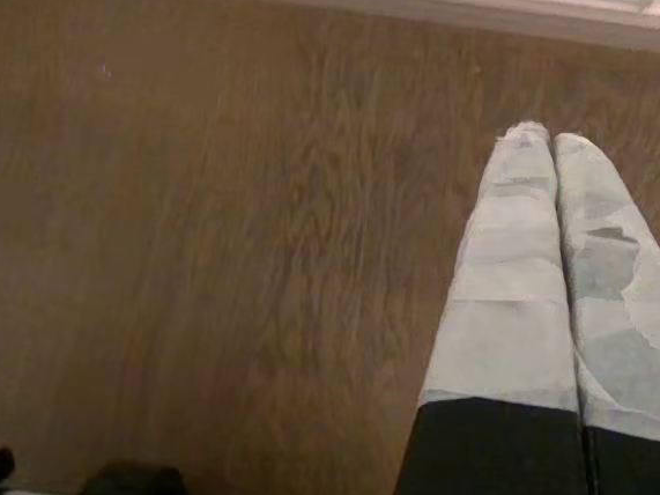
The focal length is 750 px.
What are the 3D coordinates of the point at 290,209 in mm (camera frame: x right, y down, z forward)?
(-39, -42, 831)

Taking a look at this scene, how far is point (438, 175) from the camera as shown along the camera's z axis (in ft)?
2.631

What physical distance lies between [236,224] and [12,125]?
0.288 m

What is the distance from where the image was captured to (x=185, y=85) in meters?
0.876

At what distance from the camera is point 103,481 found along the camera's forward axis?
0.801m

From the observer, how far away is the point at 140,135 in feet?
2.883

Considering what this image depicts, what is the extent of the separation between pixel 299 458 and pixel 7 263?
386mm

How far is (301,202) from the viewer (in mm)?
830

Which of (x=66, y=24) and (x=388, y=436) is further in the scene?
(x=66, y=24)

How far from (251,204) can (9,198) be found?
0.271 metres

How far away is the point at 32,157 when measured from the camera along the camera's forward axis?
0.902 meters

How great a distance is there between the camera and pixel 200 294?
0.840 m

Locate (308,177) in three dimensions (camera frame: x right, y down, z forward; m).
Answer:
(-0.021, -0.078, 0.832)

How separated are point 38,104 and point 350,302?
42.6 cm

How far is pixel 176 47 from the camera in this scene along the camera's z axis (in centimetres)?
88.5

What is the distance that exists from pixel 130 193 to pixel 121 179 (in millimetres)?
19

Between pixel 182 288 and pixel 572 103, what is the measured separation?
18.54 inches

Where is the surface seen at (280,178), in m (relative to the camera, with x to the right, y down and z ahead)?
(-0.051, -0.077, 0.838)

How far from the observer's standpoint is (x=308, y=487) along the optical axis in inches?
31.04
